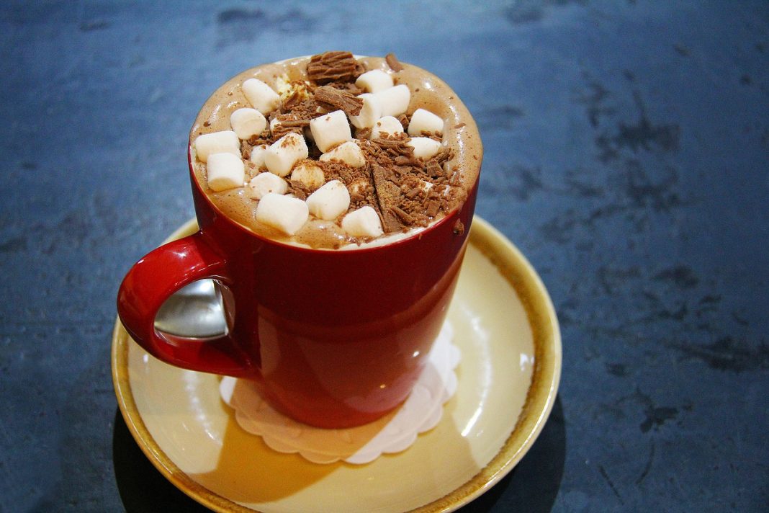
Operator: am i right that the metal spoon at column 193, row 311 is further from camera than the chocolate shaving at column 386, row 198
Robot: yes
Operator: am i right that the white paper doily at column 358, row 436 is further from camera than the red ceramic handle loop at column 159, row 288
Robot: yes
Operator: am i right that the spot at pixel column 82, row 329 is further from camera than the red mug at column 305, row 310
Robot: yes
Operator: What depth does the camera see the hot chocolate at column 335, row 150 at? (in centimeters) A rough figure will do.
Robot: Roughly 32 cm.
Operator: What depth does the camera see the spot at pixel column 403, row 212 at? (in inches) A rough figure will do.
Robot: Looks like 12 in.
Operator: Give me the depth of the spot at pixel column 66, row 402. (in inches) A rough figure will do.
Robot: Close to 15 in.
